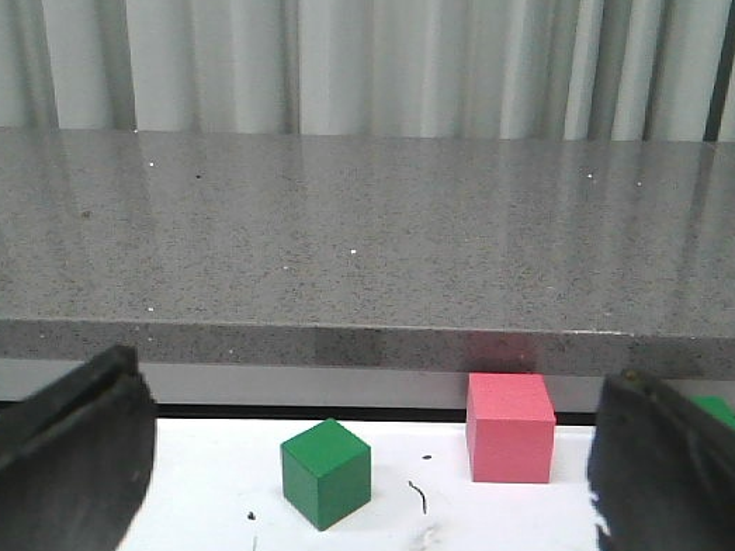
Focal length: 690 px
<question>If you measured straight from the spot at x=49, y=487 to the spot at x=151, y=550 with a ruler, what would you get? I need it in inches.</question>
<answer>17.9 inches</answer>
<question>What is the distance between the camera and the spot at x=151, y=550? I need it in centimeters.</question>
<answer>48.9 centimeters</answer>
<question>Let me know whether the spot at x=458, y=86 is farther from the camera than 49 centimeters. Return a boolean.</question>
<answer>true</answer>
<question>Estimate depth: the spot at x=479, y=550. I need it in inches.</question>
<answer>19.1 inches</answer>
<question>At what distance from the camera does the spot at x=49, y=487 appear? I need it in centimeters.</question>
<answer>7.9 centimeters</answer>
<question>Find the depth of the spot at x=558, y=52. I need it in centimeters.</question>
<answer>109.8 centimeters</answer>
